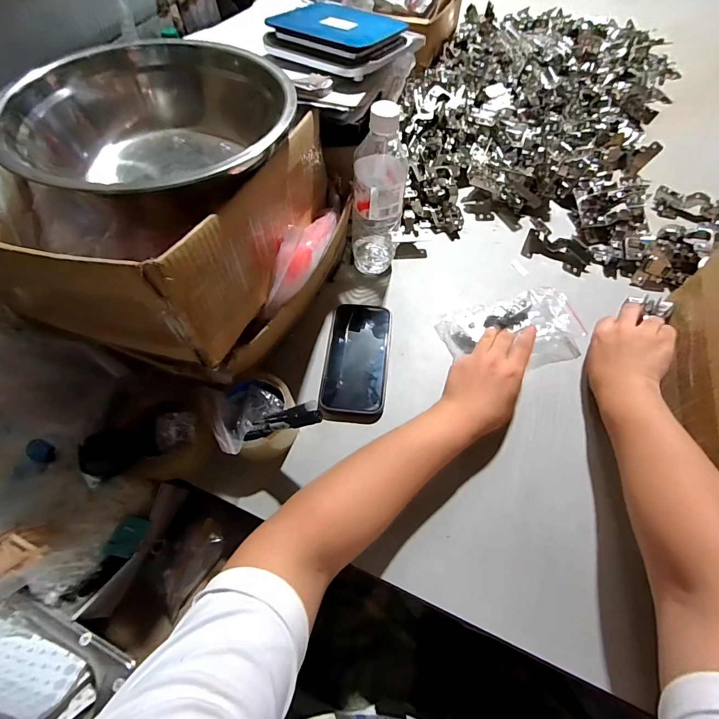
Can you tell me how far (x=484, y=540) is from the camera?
406 millimetres

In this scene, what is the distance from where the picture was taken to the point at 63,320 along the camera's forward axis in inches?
15.49

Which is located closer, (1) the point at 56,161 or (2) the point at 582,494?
(1) the point at 56,161

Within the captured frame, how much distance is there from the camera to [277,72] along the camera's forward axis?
36.3 cm

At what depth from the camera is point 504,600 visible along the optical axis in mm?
382

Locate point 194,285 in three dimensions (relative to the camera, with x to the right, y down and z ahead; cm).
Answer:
(-12.9, -5.8, 30.0)

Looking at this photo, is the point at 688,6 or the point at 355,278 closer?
the point at 355,278

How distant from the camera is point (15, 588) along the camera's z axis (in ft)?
1.278

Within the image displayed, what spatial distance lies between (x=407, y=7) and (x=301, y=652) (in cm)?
109.0

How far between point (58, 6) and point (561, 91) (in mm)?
806

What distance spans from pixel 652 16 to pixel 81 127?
1.548 m

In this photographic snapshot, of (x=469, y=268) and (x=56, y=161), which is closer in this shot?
(x=56, y=161)

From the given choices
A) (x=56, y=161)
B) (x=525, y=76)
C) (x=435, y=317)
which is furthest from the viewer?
(x=525, y=76)

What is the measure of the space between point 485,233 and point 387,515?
19.01 inches

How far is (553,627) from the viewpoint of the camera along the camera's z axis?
0.368m

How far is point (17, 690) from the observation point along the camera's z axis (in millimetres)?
344

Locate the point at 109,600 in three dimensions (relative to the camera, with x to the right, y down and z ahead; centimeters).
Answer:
(-27.3, 26.4, 41.9)

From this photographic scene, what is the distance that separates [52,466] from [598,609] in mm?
586

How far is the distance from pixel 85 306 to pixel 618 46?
1.148m

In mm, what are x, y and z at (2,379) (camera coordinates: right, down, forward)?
(-357, 20, 383)

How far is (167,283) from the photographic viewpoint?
0.920 ft

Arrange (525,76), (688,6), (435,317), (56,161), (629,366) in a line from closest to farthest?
(56,161) → (629,366) → (435,317) → (525,76) → (688,6)

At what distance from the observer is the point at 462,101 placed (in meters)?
0.719
